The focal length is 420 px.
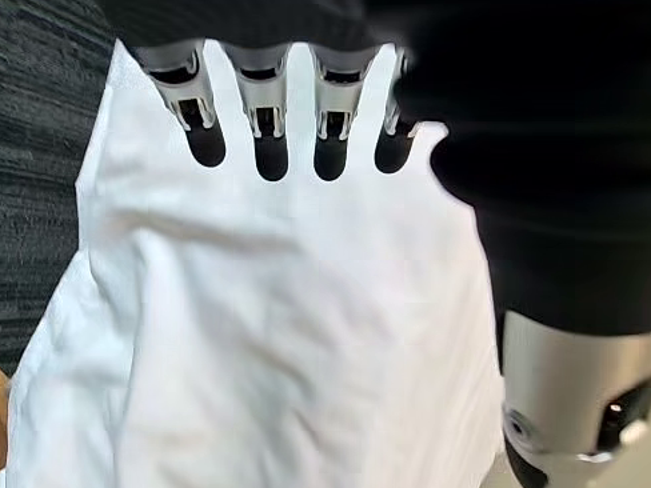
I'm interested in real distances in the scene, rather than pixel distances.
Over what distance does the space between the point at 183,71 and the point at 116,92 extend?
0.230m

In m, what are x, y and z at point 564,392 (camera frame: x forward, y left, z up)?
(0.069, -0.040, -0.025)

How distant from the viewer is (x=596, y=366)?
2.50 inches

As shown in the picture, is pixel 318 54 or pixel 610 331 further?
pixel 318 54

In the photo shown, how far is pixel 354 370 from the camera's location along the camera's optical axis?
24.0 cm

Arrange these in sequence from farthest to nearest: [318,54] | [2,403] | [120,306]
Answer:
[2,403] → [120,306] → [318,54]

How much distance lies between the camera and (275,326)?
0.246 meters

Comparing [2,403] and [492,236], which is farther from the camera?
[2,403]

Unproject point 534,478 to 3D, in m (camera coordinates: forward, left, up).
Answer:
(0.088, -0.045, -0.051)

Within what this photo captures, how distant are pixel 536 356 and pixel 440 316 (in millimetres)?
187

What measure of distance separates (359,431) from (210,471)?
0.093 meters

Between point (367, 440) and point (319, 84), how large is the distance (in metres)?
0.202

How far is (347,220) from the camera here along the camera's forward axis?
24.1 cm

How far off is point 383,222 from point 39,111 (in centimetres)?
60.4

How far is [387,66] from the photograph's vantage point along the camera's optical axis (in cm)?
24.7

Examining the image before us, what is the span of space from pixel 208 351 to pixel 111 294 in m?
0.103

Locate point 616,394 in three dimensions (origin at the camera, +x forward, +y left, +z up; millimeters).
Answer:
(66, -47, -24)

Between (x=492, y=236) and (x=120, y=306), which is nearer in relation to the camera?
(x=492, y=236)

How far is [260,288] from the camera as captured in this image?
250 mm

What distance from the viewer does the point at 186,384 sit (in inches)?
10.10

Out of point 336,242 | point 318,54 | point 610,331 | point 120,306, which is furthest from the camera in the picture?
point 120,306

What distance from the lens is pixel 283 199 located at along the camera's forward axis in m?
0.250

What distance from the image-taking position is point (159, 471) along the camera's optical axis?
25.1 cm
